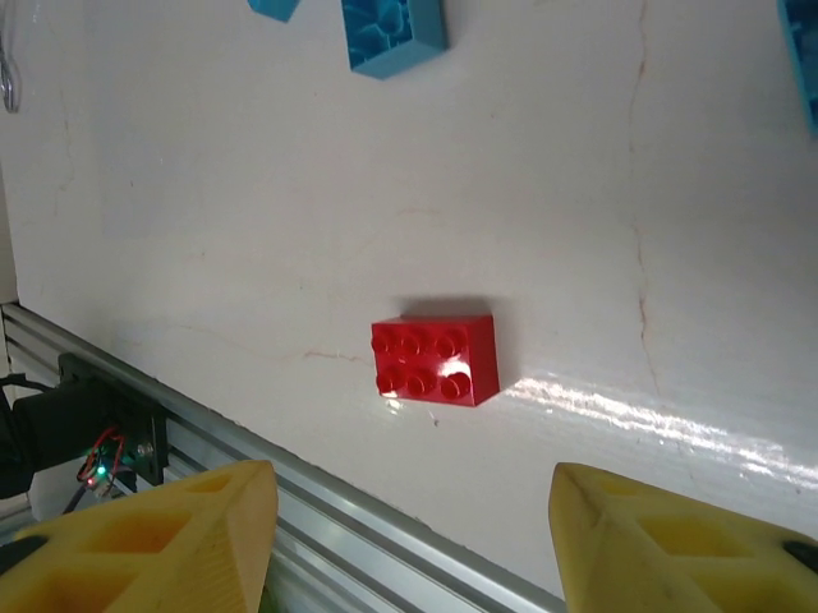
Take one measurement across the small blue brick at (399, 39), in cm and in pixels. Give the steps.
Physical span ≈ 3.8 cm
Edges: (347, 39), (446, 39)
Apparent span = 446 − 347 = 99 px
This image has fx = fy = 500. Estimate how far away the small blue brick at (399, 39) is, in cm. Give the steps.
Distance = focal length × physical span / apparent span = 500 × 3.8 / 99 = 19.2 cm
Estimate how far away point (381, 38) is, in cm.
19.0
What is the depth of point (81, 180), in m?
0.423
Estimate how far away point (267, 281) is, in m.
0.282
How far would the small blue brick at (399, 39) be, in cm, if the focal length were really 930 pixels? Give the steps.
Distance = focal length × physical span / apparent span = 930 × 3.8 / 99 = 35.7 cm
